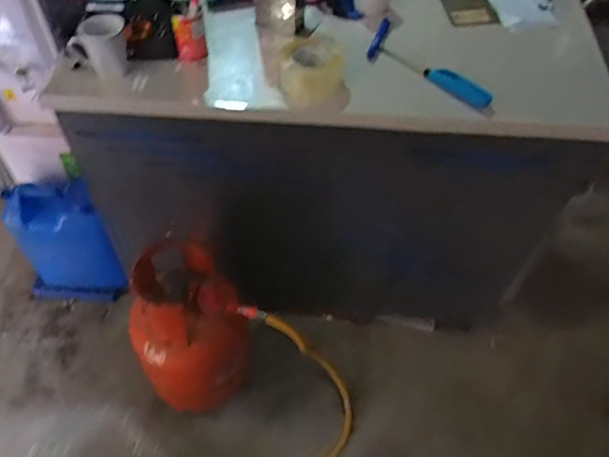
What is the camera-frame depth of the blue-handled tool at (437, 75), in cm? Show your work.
Opposite edges: (371, 39), (491, 95)
Actual size parallel to the image plane ≈ 25.1 cm
Apparent size = √((491 - 371)² + (95 - 39)²) = 132 px
Focal length ≈ 510 px
Distance from the camera = focal length · actual size / apparent size = 510 · 25.1 / 132 = 97.0 cm
